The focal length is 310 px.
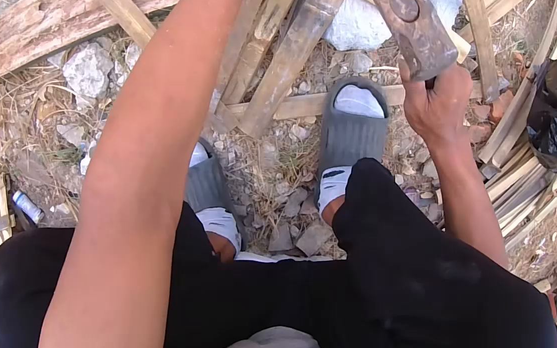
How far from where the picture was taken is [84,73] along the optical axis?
1.307ft

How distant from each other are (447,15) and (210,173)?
18.49 inches

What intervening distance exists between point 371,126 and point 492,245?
0.831 feet

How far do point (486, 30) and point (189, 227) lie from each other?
55.6 centimetres

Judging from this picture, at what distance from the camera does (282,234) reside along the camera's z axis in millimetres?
630

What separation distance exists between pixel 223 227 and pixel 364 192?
24.9 cm

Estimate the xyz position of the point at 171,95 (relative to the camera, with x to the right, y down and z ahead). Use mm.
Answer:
(-67, -48, 180)

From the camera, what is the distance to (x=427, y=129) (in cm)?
28.4

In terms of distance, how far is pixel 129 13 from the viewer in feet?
1.085

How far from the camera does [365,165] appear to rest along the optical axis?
1.254 ft

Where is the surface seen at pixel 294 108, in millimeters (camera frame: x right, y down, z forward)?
(25, -102, 474)

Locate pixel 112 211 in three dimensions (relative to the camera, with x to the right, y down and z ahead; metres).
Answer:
(-0.089, 0.023, 0.149)

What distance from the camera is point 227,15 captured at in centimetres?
21.2

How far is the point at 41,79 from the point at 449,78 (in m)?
0.627

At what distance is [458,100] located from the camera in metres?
0.241

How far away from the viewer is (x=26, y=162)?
1.651 feet

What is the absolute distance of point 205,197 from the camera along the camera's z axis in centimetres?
50.1
